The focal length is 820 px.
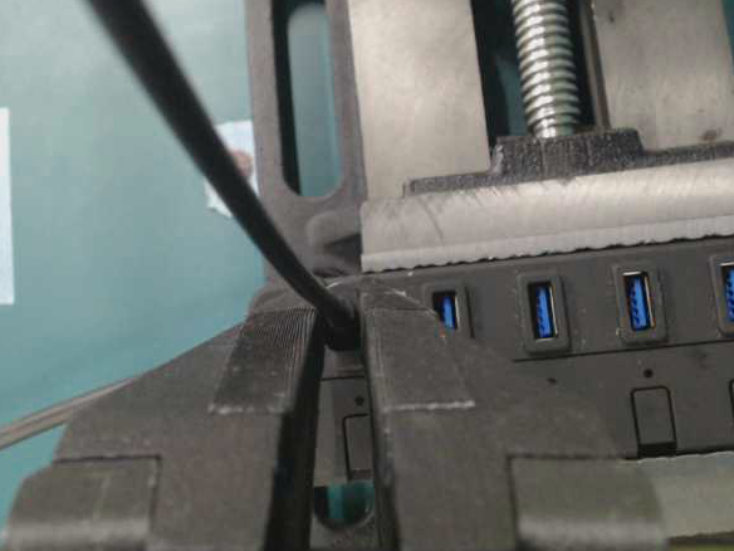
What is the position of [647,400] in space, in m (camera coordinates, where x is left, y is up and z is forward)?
(-0.060, -0.027, 0.176)

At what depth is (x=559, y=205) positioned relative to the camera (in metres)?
0.185

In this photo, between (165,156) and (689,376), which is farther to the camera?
(165,156)

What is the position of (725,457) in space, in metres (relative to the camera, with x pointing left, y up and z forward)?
(-0.076, -0.038, 0.173)

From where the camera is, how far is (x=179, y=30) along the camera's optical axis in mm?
256

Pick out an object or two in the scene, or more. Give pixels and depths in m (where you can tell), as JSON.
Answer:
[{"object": "fixed hub", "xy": [656, 351], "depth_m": 0.177}, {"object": "small black USB", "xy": [343, 325]}]

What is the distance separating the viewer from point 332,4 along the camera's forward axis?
0.243 meters

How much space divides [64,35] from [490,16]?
134 mm

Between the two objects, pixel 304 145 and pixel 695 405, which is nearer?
pixel 695 405

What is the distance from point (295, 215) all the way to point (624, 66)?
0.320 feet

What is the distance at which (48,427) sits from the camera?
0.649ft

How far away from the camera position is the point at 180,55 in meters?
0.255

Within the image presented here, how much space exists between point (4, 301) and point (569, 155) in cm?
17.0

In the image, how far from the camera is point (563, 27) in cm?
20.5

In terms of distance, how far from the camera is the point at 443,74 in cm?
21.8

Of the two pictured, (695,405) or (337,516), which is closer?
(695,405)

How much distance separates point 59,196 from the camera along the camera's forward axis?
0.250m

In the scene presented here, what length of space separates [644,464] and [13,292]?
18.5 centimetres
